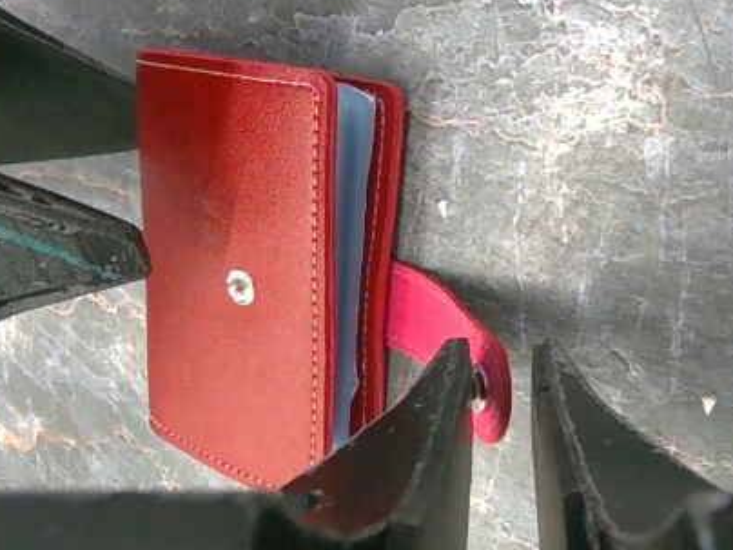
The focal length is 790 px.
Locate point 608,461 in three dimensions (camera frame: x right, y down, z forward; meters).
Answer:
(0.027, 0.021, 0.084)

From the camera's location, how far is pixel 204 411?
217mm

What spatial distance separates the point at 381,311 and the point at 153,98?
7.6cm

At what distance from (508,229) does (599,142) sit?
0.029m

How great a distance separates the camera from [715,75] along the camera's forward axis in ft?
0.442

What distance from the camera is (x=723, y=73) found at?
13.4 centimetres

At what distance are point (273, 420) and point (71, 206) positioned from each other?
0.067 metres

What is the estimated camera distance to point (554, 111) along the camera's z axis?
0.516 ft

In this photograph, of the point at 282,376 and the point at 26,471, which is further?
the point at 26,471

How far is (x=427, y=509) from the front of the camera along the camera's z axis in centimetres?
7.3

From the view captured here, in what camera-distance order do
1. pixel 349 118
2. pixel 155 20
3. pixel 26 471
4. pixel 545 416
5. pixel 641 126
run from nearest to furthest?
pixel 545 416, pixel 641 126, pixel 349 118, pixel 155 20, pixel 26 471

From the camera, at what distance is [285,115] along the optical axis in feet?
0.560

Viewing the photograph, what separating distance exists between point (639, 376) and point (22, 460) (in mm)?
258

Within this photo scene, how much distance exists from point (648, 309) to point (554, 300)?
2.1 cm

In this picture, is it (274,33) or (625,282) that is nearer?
(625,282)

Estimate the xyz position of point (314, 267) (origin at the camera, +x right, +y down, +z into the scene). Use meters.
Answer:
(-0.010, -0.002, 0.176)

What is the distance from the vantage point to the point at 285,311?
186mm

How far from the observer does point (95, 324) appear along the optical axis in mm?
278

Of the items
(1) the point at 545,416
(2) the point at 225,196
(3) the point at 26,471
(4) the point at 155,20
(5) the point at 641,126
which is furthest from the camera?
(3) the point at 26,471

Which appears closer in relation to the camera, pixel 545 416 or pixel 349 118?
pixel 545 416

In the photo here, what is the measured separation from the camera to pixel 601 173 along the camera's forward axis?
15.3cm

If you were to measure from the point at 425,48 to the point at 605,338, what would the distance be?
0.247ft

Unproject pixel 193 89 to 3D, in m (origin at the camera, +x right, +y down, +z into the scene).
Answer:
(-0.039, -0.043, 0.189)
